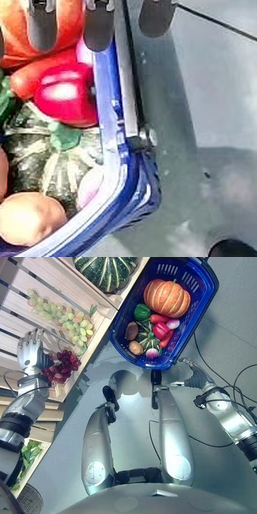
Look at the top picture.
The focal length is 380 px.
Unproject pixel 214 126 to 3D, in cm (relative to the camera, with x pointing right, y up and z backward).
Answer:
(13.1, 0.1, -64.2)

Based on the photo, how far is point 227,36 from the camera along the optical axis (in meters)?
0.681

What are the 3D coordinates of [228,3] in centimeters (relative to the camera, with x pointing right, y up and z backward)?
(16.3, 21.0, -70.0)

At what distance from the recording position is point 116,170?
0.260 meters

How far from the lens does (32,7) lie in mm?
154

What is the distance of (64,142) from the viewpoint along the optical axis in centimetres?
47.2

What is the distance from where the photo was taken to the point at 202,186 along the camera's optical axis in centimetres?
62.1

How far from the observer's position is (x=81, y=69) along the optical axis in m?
0.449

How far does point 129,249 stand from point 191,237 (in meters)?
0.098

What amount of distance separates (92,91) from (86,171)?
9.6 centimetres

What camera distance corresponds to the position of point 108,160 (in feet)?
0.867

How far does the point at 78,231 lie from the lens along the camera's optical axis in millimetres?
268

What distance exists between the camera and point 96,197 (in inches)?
10.52

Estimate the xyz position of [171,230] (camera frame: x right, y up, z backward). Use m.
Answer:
(0.064, -0.158, -0.613)

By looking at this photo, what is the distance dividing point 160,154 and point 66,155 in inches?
8.67

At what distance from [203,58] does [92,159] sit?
315 millimetres
